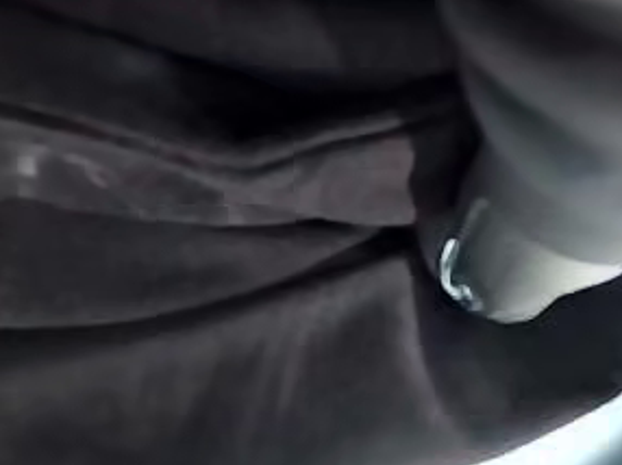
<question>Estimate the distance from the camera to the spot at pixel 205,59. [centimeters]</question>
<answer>About 8.3 cm</answer>
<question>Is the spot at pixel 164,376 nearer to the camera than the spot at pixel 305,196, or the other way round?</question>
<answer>The spot at pixel 305,196</answer>
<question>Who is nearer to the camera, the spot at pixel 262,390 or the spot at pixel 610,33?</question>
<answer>The spot at pixel 610,33</answer>
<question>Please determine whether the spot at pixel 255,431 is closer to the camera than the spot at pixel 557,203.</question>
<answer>No</answer>
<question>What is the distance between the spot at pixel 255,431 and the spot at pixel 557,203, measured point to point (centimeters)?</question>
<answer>About 6.2 cm</answer>
